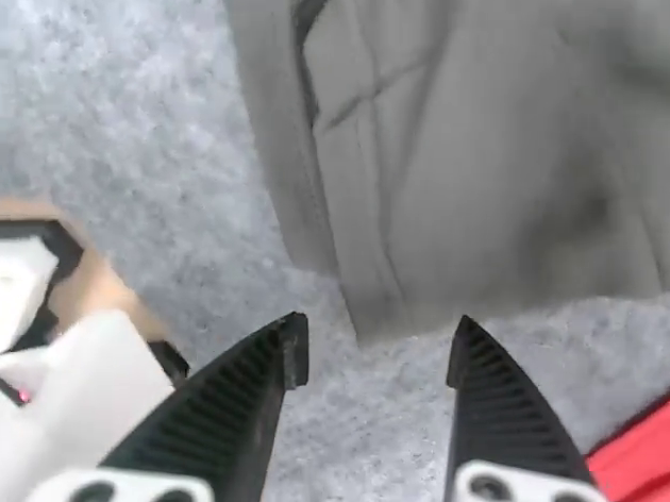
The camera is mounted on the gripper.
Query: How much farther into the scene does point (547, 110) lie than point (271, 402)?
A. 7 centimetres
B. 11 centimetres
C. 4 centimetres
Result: C
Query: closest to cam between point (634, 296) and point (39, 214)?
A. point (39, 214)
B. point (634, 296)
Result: A
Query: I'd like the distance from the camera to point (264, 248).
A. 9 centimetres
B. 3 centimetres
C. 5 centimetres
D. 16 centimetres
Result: D
